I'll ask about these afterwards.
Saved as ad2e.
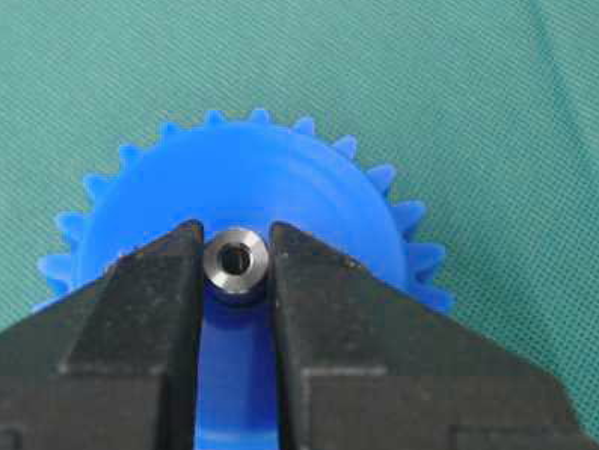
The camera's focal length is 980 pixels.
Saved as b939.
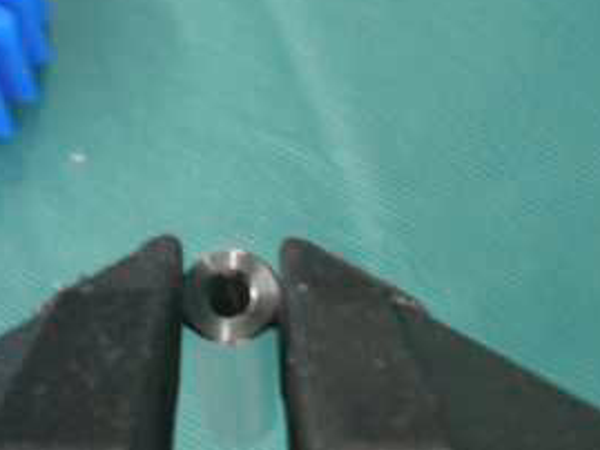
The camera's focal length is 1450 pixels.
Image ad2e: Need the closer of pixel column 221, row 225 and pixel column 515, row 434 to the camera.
pixel column 515, row 434
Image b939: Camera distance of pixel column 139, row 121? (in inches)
11.7
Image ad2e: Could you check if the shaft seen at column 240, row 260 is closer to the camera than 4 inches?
No.
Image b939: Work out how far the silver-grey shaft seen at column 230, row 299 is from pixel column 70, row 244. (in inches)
5.4
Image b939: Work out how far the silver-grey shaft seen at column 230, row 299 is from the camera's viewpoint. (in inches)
6.0
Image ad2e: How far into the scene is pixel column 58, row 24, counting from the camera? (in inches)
9.3
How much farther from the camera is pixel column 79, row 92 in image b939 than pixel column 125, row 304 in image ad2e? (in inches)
7.3
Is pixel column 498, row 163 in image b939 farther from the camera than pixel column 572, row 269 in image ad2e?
Yes.
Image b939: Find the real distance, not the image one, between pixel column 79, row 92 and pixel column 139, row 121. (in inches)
0.6
